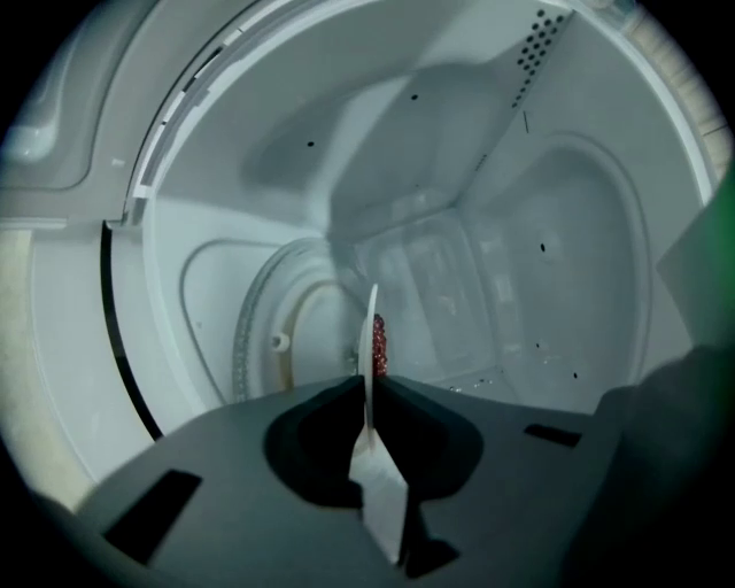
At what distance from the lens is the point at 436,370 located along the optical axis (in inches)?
11.37

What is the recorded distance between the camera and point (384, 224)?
0.795 feet

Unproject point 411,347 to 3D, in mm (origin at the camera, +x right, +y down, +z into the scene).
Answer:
(72, 99, 296)

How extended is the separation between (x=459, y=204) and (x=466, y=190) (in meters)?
0.040

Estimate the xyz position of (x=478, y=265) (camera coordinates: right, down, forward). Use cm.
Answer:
(16.0, -3.9, 23.4)

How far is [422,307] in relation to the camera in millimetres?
283

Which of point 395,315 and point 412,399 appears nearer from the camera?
point 412,399

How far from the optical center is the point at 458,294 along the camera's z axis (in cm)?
26.0

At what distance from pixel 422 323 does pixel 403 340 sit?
45 millimetres

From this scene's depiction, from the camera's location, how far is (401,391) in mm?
82

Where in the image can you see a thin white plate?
(369, 345)

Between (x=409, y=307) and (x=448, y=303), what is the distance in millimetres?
65

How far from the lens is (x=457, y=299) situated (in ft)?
0.860

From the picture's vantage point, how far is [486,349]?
0.256 m

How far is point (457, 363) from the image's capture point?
27.7 cm

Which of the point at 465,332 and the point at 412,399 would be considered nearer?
the point at 412,399

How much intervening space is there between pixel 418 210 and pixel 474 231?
0.083m
